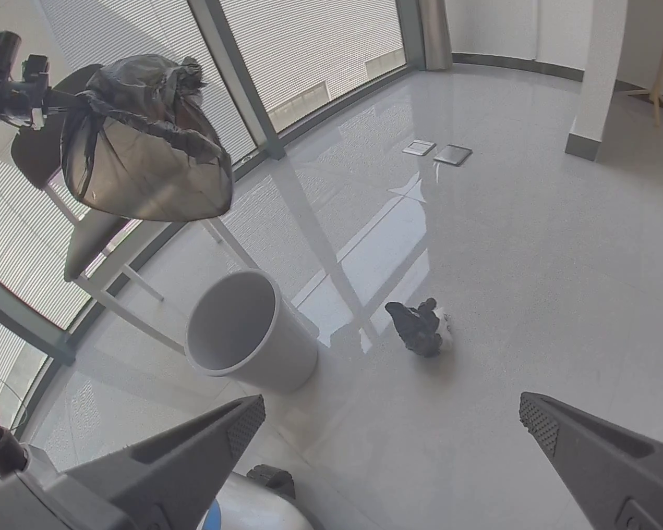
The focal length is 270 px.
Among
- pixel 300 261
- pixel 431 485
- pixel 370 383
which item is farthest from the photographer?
pixel 300 261

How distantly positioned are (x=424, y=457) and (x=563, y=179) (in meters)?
0.981

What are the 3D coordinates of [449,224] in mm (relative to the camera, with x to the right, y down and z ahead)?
(355, -126, 760)

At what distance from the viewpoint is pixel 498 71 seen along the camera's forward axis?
4.893ft

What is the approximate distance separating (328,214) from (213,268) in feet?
1.591

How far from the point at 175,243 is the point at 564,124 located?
1.962m

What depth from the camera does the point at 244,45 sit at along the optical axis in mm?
1147

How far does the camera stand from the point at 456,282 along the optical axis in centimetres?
63.8

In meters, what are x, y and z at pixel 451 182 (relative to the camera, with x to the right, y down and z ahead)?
(0.420, -0.301, 0.874)

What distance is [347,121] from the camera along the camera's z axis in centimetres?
146.8

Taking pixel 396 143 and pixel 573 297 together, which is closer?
pixel 573 297

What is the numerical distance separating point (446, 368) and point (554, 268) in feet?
1.301

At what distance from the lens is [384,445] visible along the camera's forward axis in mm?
480

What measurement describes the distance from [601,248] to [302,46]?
1752mm

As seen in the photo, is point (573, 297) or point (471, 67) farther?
point (471, 67)

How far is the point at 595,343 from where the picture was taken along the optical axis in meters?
0.404

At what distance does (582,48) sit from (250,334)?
2.497 metres

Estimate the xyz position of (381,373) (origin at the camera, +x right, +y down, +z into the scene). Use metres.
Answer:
(0.106, 0.245, 0.573)

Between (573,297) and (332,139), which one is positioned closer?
(573,297)

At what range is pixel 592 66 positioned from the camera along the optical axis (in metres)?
0.501

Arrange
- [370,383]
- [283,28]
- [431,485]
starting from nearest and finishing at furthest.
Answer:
[431,485], [370,383], [283,28]

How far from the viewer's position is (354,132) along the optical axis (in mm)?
1345

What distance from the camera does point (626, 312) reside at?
0.398 meters
